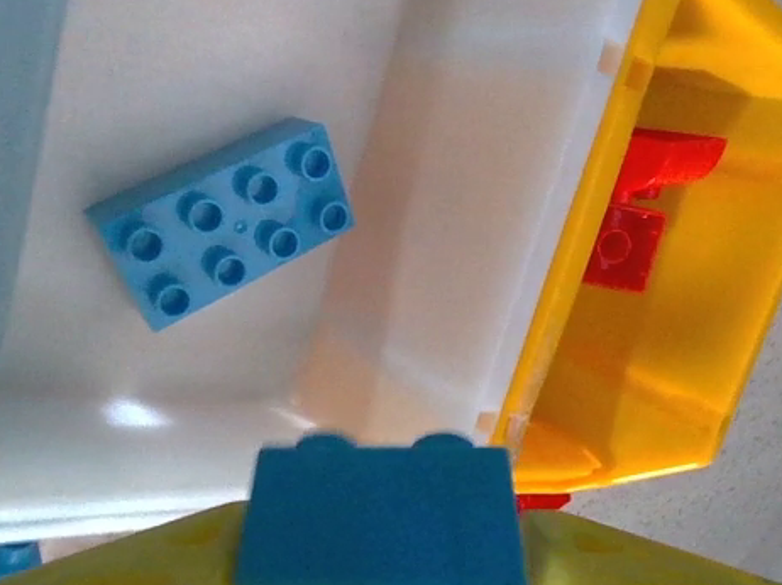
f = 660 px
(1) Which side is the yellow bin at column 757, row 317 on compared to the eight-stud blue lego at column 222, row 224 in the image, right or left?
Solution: right
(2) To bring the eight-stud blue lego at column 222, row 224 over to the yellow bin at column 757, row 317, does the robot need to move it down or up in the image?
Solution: down
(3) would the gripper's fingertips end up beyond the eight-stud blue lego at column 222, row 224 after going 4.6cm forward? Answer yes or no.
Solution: no
